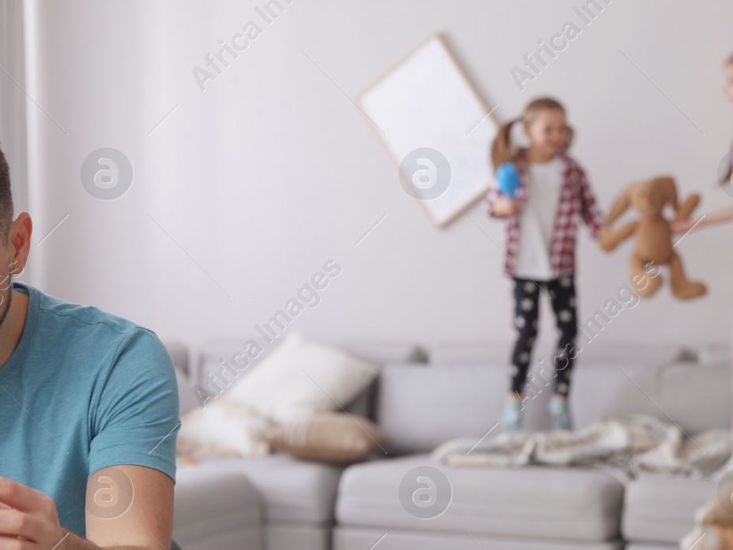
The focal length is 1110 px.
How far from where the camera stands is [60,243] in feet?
16.1

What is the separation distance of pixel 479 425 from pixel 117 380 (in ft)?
8.77

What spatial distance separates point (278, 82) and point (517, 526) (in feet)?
7.07

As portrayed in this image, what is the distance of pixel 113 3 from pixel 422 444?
2.38 meters

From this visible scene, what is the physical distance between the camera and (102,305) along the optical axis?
490 centimetres

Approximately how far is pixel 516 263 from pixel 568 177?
13.1 inches

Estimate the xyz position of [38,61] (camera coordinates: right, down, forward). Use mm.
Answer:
(-1455, -948, 4868)

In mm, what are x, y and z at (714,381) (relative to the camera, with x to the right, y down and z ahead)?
(1106, 344, 3642)

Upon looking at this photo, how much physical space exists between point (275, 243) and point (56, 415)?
332cm

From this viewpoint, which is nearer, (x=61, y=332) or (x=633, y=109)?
(x=61, y=332)

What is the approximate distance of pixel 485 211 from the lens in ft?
14.1

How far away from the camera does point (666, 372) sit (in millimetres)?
3730

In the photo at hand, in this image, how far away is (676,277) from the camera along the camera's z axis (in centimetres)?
382

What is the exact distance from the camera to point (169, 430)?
129 cm

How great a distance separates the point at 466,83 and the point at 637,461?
164 centimetres

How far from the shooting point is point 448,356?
164 inches

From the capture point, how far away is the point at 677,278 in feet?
12.5

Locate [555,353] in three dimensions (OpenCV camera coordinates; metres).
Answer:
(0.64, 0.27, 3.84)

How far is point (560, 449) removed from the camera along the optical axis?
3521 millimetres

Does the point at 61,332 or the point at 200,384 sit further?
the point at 200,384

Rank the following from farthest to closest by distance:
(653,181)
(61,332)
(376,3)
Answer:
(376,3) → (653,181) → (61,332)

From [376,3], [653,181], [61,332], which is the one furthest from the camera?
[376,3]

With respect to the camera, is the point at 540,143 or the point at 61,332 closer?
the point at 61,332
